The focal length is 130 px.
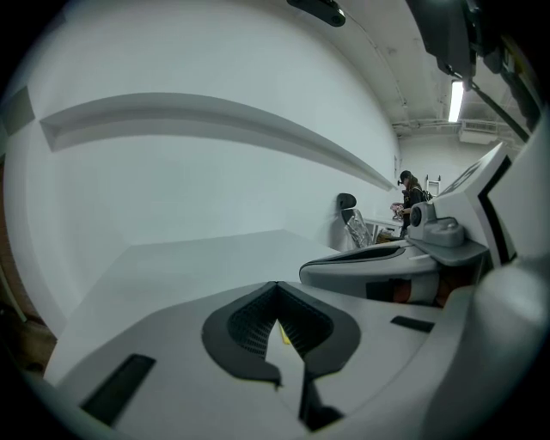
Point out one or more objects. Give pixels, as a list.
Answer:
- knife [283, 334]

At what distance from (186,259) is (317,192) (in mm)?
1092

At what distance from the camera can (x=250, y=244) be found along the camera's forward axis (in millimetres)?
673

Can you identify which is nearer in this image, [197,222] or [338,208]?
[197,222]

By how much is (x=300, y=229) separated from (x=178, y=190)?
922 mm

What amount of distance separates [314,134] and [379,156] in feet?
5.391

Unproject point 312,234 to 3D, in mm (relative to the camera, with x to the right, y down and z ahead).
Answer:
(354, 150, 1196)

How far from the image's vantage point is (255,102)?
56.0cm

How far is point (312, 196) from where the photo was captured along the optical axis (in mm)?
1110

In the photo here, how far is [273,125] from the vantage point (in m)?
0.764

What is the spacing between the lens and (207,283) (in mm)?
350

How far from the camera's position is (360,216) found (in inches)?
54.32

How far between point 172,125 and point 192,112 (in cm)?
13.7

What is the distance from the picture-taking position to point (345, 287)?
82 mm

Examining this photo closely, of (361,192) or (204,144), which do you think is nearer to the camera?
(204,144)

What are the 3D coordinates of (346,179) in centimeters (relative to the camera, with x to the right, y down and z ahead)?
(84.6, -46.4, 138.3)

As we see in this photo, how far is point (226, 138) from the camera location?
2.178ft

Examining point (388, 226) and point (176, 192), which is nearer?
point (176, 192)
